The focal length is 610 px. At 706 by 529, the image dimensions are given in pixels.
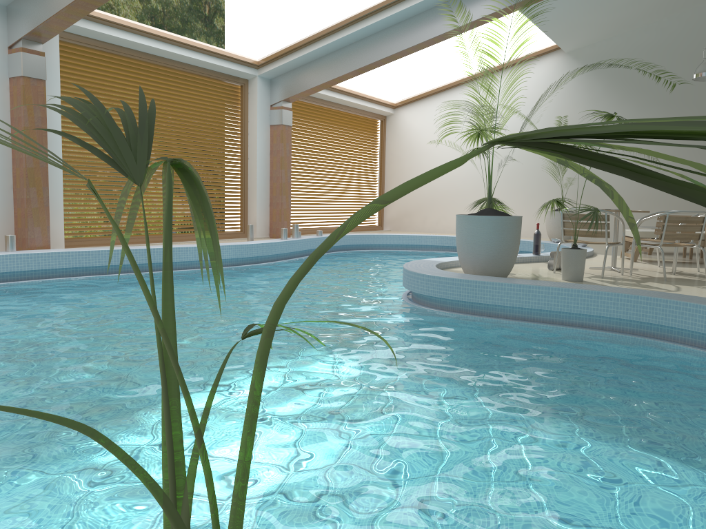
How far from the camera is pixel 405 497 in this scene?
211cm

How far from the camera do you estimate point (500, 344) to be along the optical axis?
14.6 ft

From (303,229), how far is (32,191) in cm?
643

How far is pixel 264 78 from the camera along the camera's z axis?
38.1 feet

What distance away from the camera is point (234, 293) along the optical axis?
6.56 metres

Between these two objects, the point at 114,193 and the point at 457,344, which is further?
the point at 114,193

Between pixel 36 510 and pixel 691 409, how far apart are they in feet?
9.71

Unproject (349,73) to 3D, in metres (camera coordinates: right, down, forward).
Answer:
(-0.06, -3.40, 10.86)

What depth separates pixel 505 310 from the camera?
5.46 metres

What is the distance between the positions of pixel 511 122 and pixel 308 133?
15.7 ft

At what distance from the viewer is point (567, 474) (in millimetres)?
2315

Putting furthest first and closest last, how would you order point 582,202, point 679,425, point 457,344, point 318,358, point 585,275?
1. point 582,202
2. point 585,275
3. point 457,344
4. point 318,358
5. point 679,425

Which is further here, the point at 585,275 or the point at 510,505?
the point at 585,275

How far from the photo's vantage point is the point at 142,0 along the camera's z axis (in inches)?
773

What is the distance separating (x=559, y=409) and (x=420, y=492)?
1.21m

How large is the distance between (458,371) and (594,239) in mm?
10963

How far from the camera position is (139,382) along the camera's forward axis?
3350 millimetres

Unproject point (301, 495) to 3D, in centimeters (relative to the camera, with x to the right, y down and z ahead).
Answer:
(-18, 80, 211)

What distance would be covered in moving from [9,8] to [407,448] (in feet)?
25.4

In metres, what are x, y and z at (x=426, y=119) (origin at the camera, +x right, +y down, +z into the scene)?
(1.86, -3.67, 15.48)

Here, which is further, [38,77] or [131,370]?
[38,77]

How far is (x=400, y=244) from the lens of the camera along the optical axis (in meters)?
12.9

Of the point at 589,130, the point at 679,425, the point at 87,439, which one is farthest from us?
the point at 679,425
